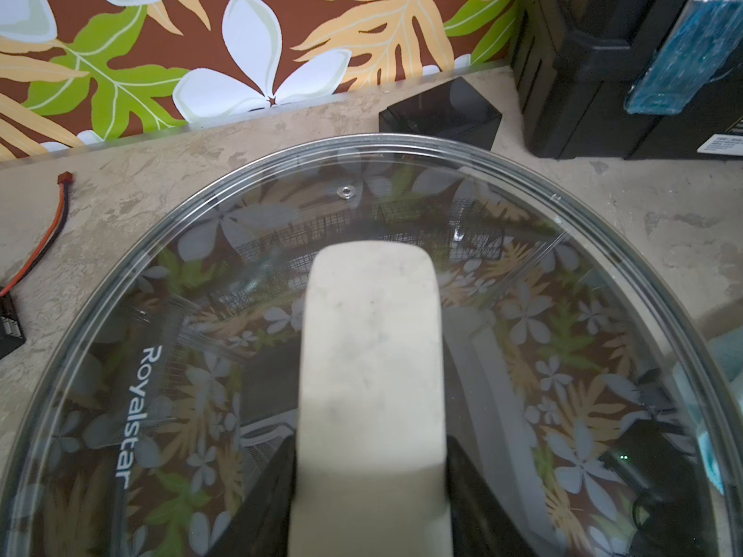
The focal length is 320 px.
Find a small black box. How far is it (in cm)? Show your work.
Pixel: (447, 112)
Edges: (400, 101), (500, 118)
Size in pixels = sqrt((500 - 400)**2 + (118 - 101)**2) = 101 px
Physical size ~ 9.9 cm
Depth = focal length * physical size / size in pixels = 320 * 9.9 / 101 = 31.4 cm
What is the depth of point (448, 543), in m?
0.076
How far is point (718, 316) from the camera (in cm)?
25.6
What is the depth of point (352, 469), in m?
0.079
